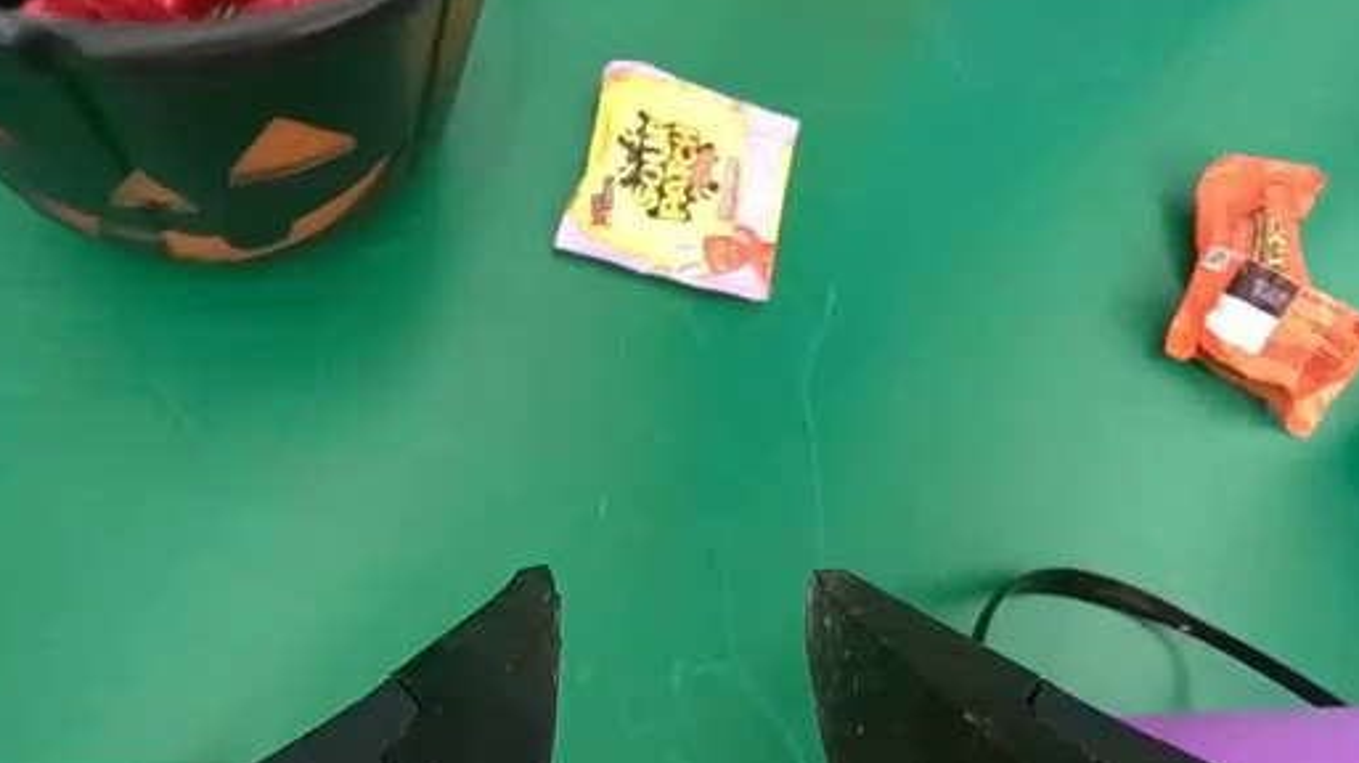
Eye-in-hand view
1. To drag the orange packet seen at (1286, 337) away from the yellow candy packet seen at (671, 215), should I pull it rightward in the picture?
yes
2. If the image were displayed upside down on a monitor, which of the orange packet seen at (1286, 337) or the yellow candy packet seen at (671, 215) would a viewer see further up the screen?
the orange packet
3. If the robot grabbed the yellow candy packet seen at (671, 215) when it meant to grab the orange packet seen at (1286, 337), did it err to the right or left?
left
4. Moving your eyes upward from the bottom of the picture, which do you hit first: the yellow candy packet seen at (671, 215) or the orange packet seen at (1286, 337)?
the orange packet
